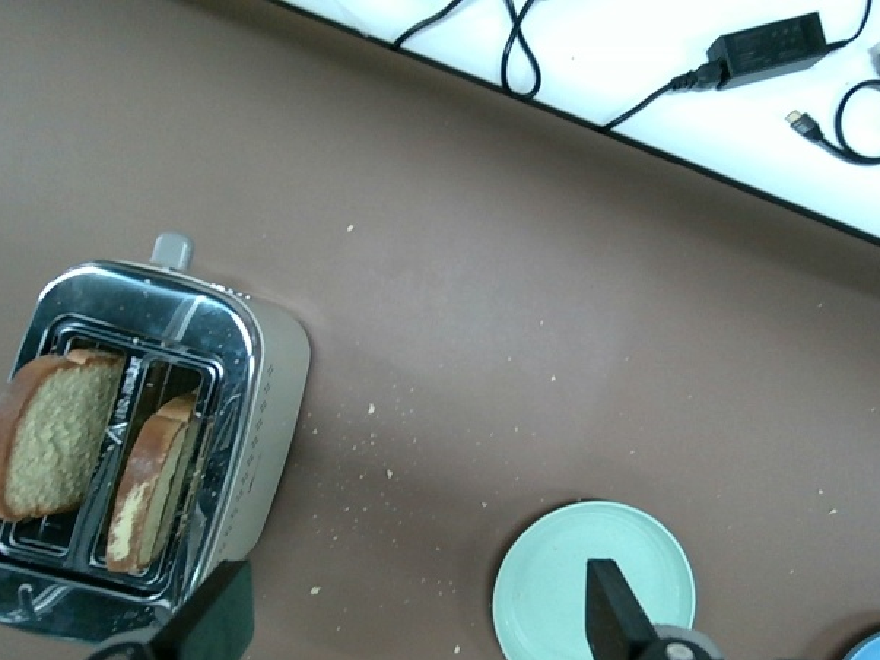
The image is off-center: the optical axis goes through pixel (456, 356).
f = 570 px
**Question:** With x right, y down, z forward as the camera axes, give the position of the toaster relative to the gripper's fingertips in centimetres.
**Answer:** [-16.4, -7.6, 20.0]

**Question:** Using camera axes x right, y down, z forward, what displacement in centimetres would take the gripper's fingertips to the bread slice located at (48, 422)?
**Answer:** [-23.7, -2.2, 17.5]

